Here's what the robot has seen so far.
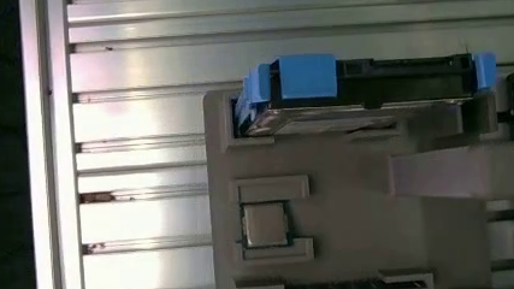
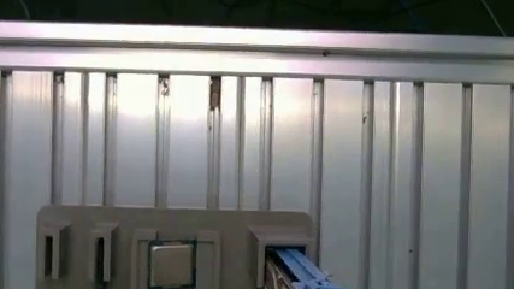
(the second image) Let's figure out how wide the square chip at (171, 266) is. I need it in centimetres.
3.2
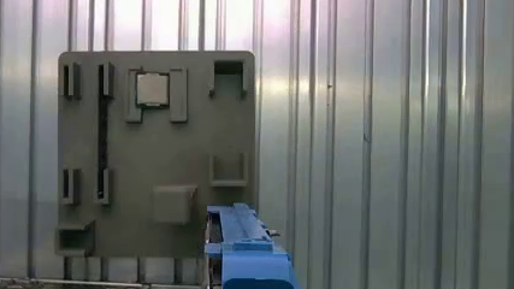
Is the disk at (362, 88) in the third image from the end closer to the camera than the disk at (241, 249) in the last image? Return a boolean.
false
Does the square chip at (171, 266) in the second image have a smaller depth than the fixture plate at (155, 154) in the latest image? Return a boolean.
true
